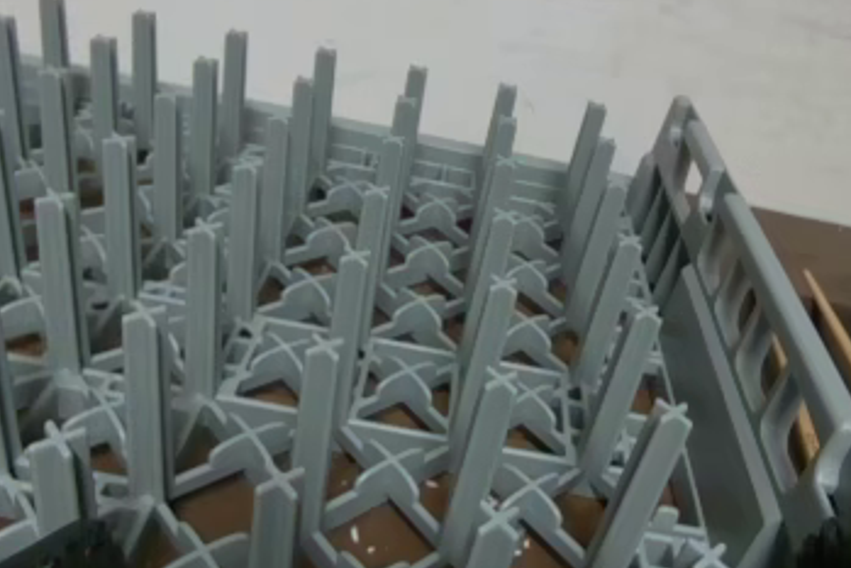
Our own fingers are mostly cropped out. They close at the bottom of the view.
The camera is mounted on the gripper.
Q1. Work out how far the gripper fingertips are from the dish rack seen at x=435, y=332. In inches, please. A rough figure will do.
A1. 11 inches.

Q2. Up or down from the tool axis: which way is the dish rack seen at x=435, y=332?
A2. Down.

